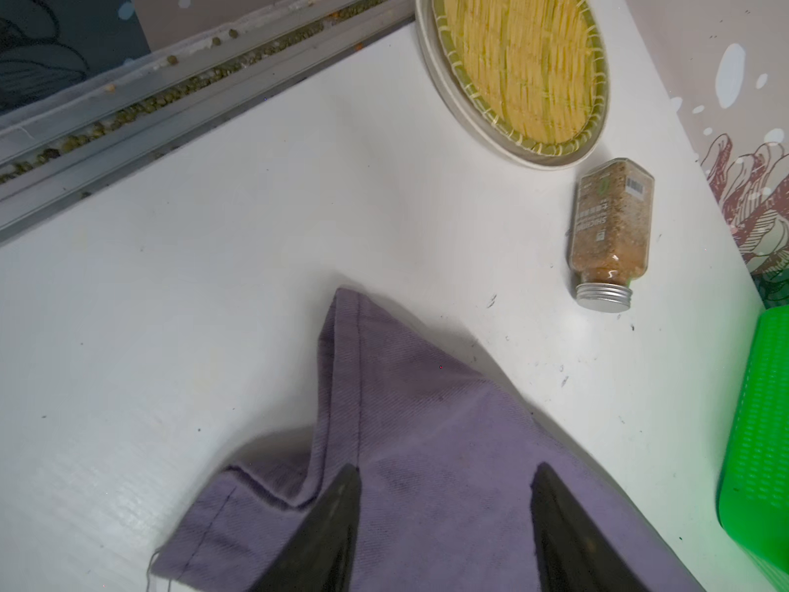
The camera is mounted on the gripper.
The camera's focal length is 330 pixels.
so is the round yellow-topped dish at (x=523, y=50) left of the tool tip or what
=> No.
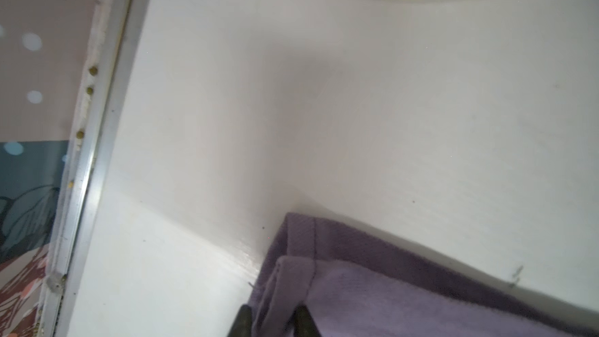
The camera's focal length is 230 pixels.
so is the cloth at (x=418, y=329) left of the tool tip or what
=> No.
